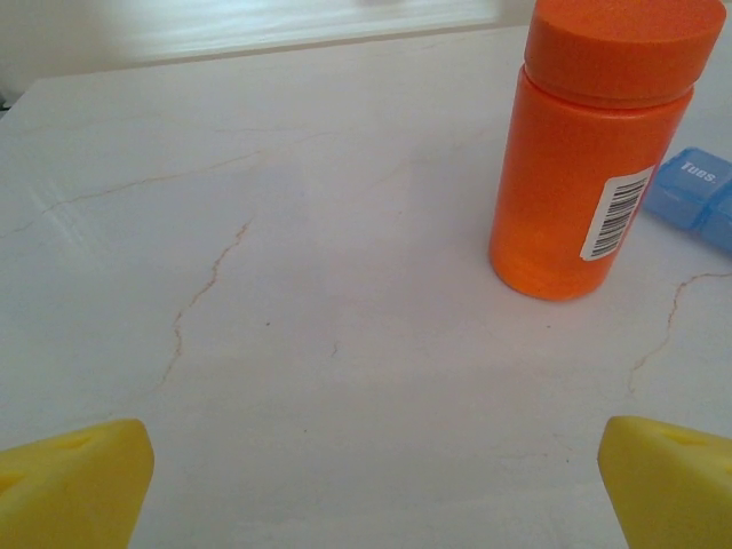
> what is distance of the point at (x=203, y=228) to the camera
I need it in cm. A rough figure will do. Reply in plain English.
The point at (x=203, y=228) sits 24cm from the camera.
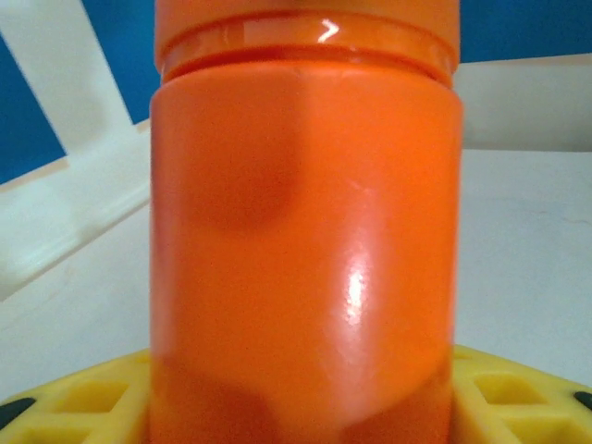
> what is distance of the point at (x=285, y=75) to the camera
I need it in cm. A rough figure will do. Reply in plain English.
The point at (x=285, y=75) sits 5cm from the camera.
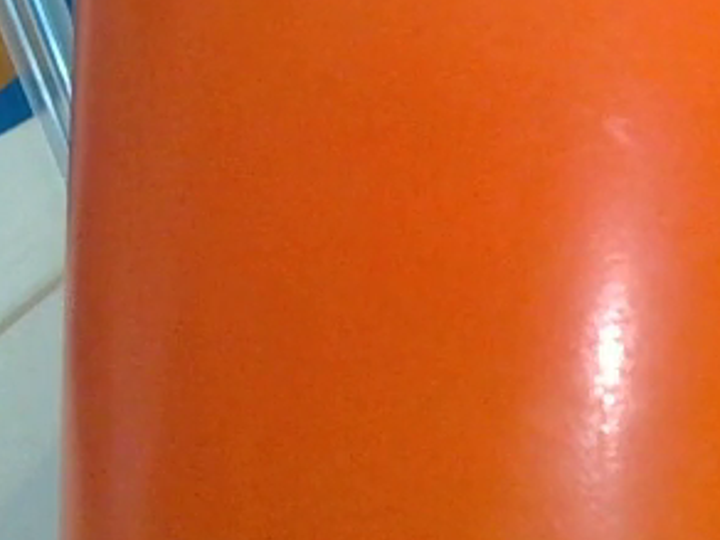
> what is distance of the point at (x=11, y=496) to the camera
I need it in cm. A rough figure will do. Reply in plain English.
The point at (x=11, y=496) sits 55cm from the camera.
